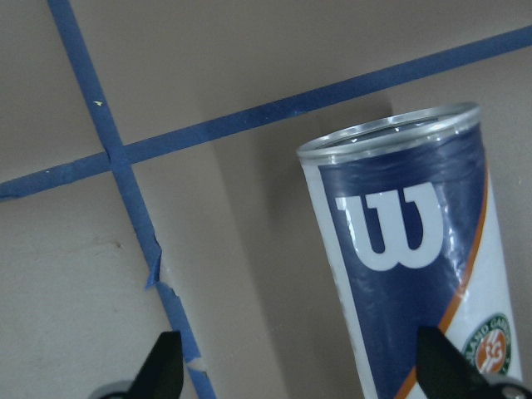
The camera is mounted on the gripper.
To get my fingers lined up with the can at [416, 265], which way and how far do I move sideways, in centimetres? Right: 4.4 centimetres.
